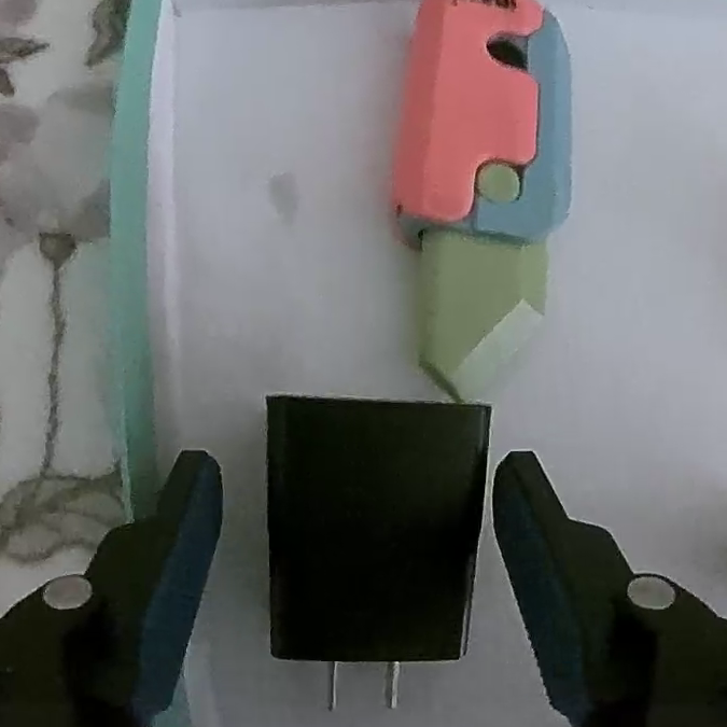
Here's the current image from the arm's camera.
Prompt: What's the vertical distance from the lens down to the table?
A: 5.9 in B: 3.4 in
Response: A

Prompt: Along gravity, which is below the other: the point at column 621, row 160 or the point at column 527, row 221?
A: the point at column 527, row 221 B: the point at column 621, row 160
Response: B

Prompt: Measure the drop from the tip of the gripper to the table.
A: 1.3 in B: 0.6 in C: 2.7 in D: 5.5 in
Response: B

